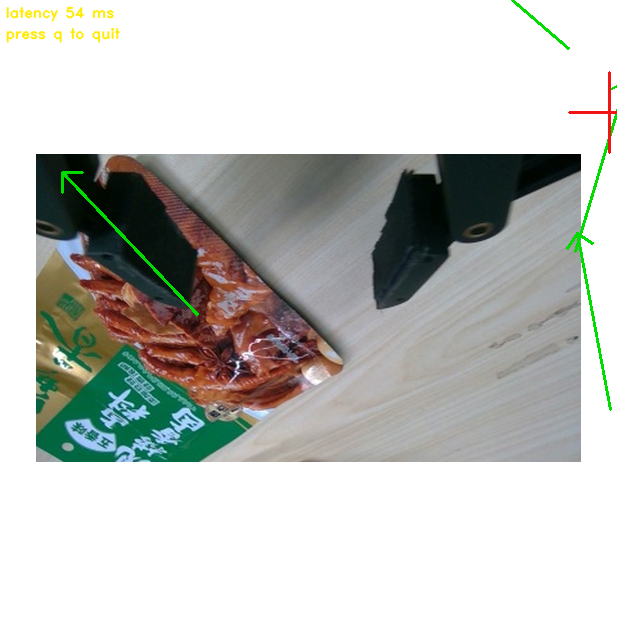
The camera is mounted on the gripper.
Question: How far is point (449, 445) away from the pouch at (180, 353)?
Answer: Roughly 21.5 cm

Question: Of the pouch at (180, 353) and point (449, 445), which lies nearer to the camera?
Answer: The pouch at (180, 353)

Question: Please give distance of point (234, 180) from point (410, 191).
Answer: Roughly 9.7 cm

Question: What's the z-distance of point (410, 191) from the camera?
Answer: Roughly 6.9 cm

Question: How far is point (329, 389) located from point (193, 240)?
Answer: Roughly 13.1 cm

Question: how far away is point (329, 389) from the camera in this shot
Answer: Roughly 19.8 cm

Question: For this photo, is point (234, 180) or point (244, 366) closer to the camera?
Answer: Point (234, 180)

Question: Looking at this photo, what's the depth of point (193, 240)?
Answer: Roughly 14.4 cm

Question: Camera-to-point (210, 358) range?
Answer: Roughly 17.5 cm

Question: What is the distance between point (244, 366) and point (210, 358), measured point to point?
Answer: Roughly 2.2 cm

